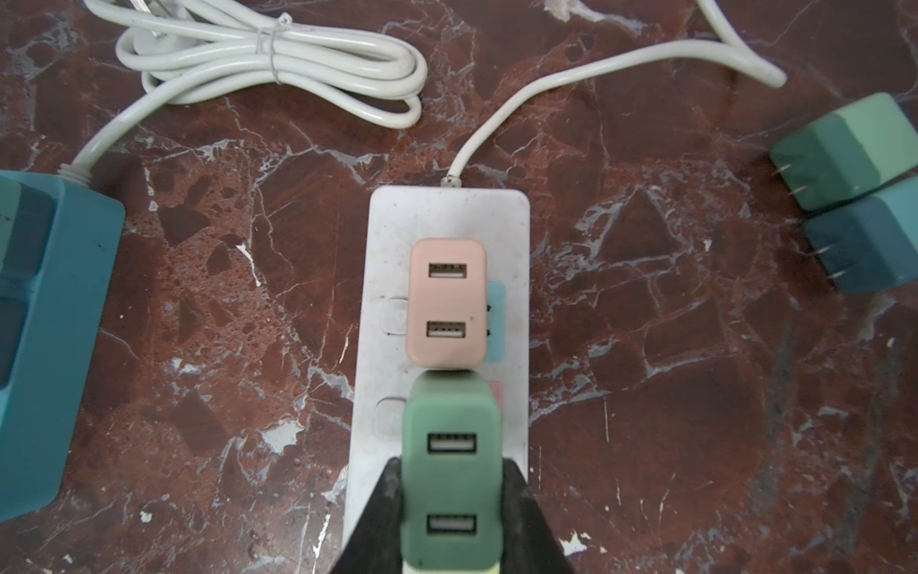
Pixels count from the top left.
- Ignore everything else; how wide is the pink plug at <445, 302>? No need to be exact.
- 25 mm
- Estimate the distance between the camera and the green plug at <450, 412>. No need to be exact.
- 83 mm
- depth from camera for the white power strip at <515, 218>
No need to be exact.
- 154 mm
- Estimate the actual length of the pink plug at <445, 302>. No need to be exact.
- 40 mm
